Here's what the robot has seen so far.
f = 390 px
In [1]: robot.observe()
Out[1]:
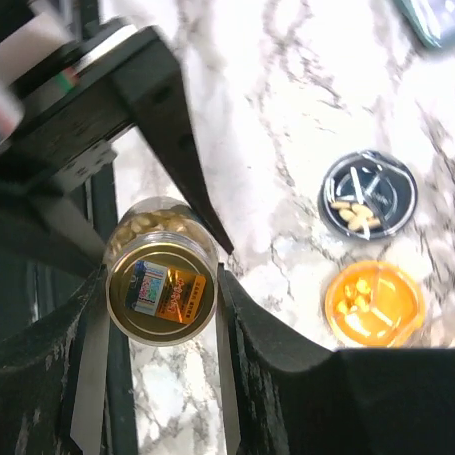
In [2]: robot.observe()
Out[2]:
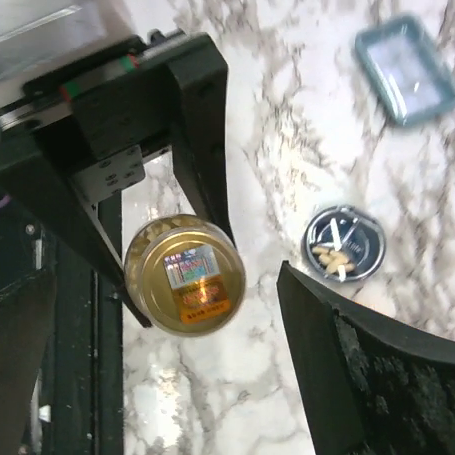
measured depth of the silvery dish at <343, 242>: 38 centimeters
